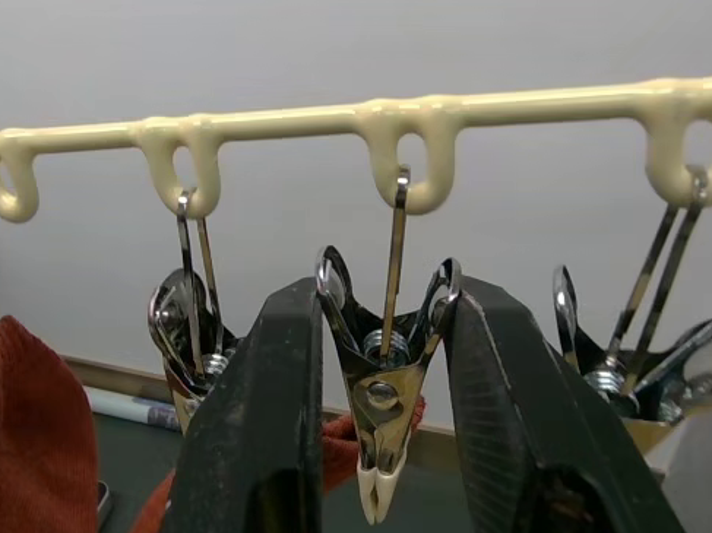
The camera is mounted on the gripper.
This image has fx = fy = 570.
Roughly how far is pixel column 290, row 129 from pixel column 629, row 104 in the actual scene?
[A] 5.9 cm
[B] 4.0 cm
[A] 5.9 cm
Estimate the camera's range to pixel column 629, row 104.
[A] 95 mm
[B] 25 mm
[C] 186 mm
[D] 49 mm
[A] 95 mm
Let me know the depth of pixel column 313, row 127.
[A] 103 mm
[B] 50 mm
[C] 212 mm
[A] 103 mm
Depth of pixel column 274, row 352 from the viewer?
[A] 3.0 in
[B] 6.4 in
[A] 3.0 in
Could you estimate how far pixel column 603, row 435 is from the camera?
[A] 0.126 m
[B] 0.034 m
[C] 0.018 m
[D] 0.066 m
[D] 0.066 m
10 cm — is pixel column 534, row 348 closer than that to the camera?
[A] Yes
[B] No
[A] Yes
